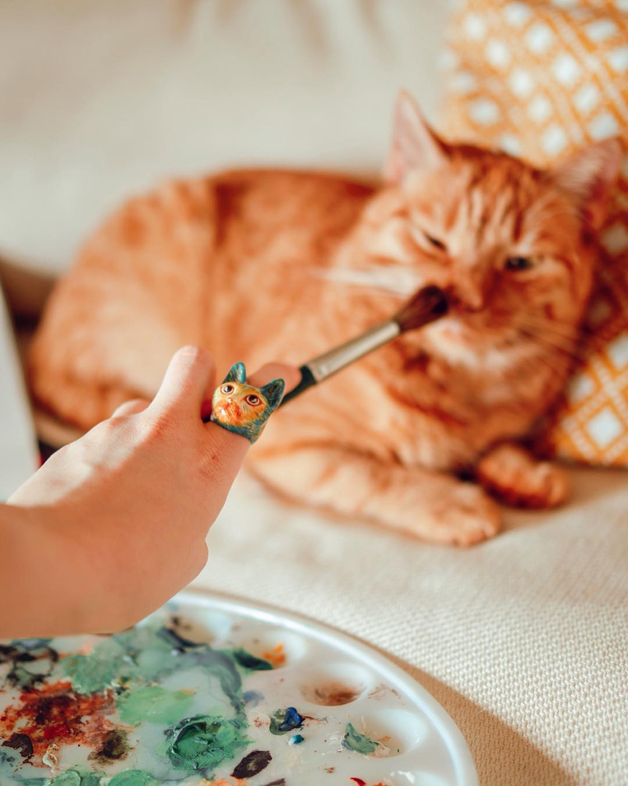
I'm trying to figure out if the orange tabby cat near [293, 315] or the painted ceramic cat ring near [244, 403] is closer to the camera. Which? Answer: The painted ceramic cat ring.
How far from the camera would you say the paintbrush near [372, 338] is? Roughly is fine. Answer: ~50 centimeters.
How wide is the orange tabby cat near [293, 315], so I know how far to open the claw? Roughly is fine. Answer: ~22 centimeters.
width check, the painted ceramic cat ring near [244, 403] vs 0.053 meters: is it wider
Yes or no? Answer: No.
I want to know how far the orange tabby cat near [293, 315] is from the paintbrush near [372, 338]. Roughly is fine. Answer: ~14 centimeters.
